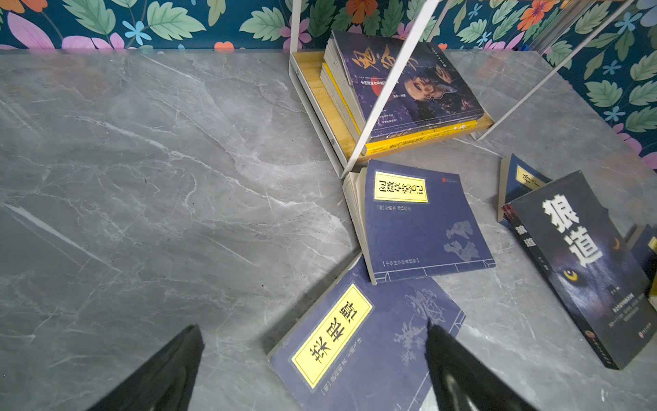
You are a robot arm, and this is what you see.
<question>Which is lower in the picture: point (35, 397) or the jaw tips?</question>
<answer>point (35, 397)</answer>
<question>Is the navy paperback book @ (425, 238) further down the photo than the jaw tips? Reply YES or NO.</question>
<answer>NO</answer>
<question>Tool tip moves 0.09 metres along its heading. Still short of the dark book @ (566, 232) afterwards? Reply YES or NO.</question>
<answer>YES</answer>
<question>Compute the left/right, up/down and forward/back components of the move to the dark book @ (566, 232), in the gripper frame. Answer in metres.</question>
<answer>right 0.357 metres / down 0.084 metres / forward 0.208 metres</answer>
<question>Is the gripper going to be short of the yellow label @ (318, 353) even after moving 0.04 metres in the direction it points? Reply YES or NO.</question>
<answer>YES</answer>
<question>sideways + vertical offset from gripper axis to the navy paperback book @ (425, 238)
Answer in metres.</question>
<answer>right 0.137 metres / down 0.069 metres</answer>
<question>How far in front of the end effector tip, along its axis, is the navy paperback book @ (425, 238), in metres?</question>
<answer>0.171 metres</answer>
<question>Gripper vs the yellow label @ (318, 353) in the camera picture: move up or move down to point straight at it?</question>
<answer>down</answer>
